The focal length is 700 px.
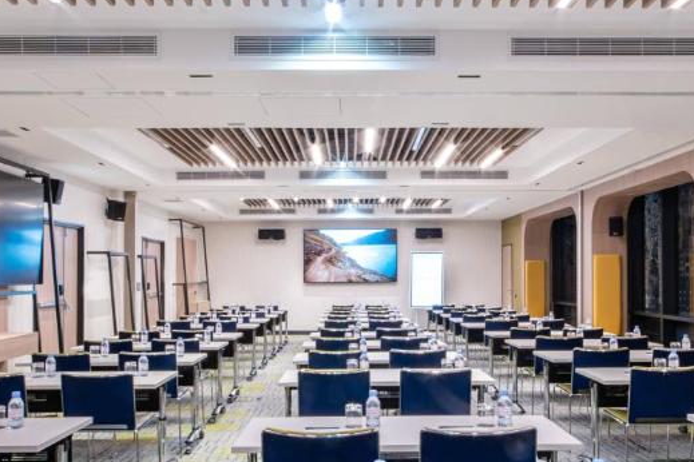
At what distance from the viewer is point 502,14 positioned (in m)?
5.51

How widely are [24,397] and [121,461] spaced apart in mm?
1469

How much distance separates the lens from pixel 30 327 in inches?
395

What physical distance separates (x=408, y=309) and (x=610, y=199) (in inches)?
344

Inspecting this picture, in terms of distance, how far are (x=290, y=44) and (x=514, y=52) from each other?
1787mm

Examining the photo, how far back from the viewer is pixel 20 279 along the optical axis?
885 centimetres

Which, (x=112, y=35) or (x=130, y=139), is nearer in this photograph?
(x=112, y=35)

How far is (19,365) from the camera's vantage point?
7.44 meters

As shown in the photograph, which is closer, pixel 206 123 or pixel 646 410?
pixel 646 410

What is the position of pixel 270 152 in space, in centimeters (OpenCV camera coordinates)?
(-122, -123, 1124)

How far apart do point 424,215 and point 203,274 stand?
6591 millimetres

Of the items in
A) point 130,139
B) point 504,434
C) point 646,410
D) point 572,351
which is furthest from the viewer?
point 130,139

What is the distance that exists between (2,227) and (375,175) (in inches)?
274

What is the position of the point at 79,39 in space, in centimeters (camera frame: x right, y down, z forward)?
(-211, -150, 558)

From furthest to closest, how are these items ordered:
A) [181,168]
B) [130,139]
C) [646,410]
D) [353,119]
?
[181,168]
[130,139]
[353,119]
[646,410]

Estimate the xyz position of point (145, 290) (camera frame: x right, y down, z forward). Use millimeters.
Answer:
(-3932, 1176, 13465)

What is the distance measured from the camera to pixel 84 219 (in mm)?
12230

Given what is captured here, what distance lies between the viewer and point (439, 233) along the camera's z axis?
2068 centimetres

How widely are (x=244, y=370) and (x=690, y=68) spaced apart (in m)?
8.09

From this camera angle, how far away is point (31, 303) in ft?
32.9

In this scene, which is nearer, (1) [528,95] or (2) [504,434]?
(2) [504,434]

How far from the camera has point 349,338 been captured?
8106 mm

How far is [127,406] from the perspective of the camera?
4.86 meters
